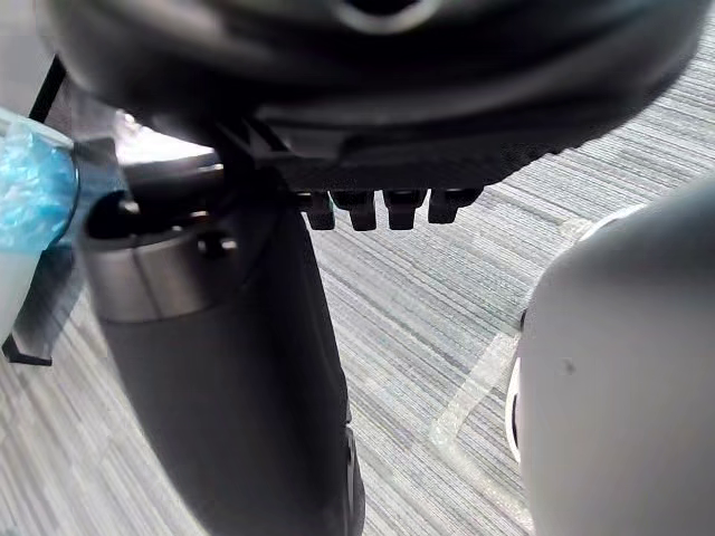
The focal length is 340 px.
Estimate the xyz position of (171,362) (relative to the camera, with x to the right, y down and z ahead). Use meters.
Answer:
(-0.037, 0.018, 0.065)

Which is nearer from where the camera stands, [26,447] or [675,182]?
[675,182]

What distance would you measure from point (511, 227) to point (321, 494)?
0.567 meters

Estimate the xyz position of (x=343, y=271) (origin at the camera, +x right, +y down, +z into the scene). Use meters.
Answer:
(-0.040, 0.000, 0.675)

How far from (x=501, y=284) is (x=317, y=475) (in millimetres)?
544

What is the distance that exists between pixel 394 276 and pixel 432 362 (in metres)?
0.167

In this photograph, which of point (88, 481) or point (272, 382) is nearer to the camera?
point (272, 382)

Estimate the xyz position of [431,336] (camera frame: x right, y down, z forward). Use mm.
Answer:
(119, 113, 588)

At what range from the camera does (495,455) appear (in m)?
0.527

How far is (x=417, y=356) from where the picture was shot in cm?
59.4

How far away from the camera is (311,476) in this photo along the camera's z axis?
60 mm

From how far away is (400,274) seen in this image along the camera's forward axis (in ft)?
2.053

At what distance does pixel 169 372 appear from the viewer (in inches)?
2.59

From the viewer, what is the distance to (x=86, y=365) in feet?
3.159

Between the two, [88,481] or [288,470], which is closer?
[288,470]

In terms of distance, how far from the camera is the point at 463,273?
0.579 metres

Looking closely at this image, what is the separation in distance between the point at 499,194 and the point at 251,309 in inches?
23.37

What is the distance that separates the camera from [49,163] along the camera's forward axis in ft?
2.151

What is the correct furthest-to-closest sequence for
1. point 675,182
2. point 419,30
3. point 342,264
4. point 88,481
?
point 88,481, point 342,264, point 675,182, point 419,30

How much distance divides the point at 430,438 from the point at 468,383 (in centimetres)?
11.5

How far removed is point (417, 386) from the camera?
0.588m

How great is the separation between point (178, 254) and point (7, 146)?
3.071ft

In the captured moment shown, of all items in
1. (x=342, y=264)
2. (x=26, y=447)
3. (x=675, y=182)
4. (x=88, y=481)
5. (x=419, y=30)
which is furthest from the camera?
(x=26, y=447)
